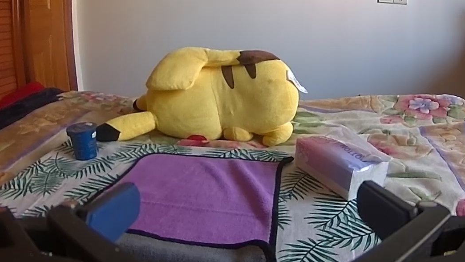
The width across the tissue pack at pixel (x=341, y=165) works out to nine centimetres.
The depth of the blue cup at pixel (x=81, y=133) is sixty centimetres.
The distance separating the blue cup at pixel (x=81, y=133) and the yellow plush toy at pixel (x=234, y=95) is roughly thirty-six centimetres.
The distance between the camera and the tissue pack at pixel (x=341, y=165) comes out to forty-nine centimetres.
